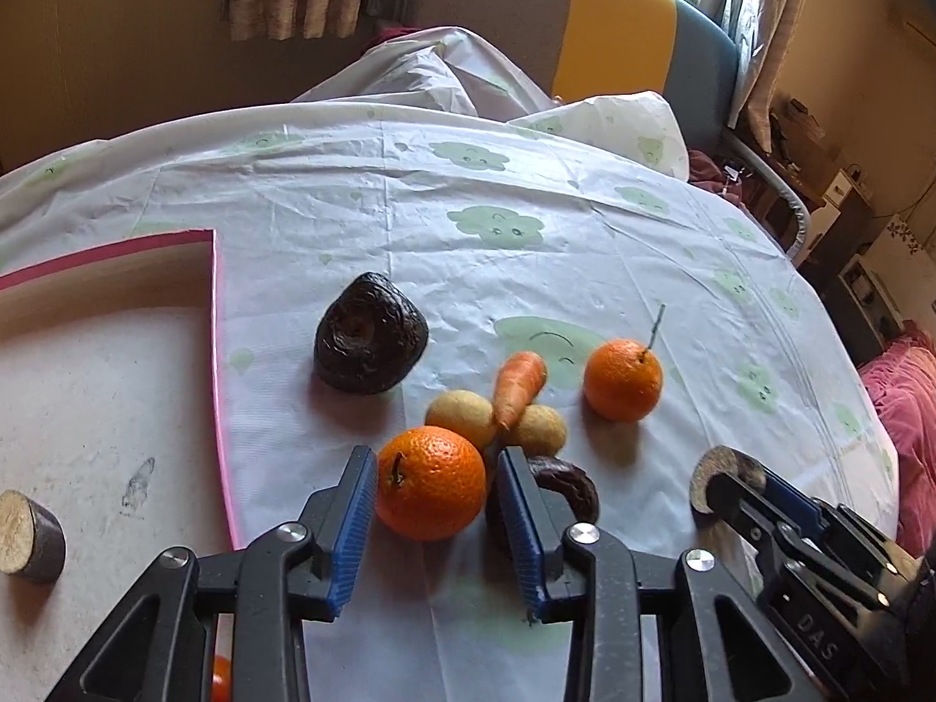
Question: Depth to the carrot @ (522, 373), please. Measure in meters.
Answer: about 0.163 m

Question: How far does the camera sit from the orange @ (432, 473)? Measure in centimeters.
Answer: about 11.8 cm

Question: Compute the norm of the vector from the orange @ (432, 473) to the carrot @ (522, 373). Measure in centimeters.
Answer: about 6.5 cm

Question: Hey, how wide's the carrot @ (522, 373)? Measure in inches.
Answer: about 0.7 in

